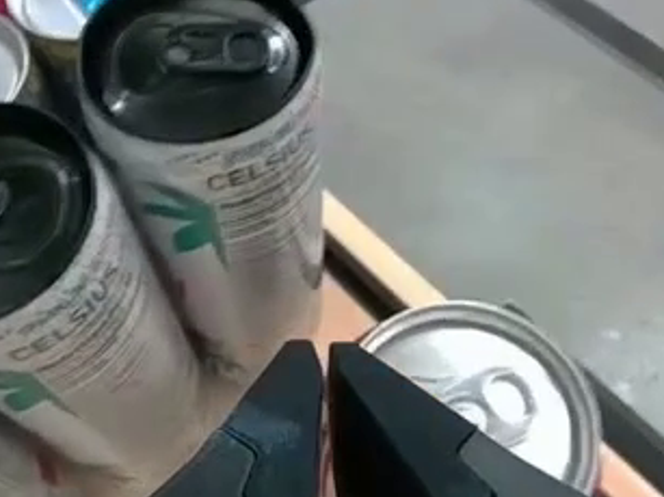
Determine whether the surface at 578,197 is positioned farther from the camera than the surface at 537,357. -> yes
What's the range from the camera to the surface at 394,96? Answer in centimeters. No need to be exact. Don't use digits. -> one hundred forty-seven centimetres
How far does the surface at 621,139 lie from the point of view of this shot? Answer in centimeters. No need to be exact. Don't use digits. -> one hundred forty-two centimetres
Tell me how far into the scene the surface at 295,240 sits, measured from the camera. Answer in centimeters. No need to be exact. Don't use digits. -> nineteen centimetres
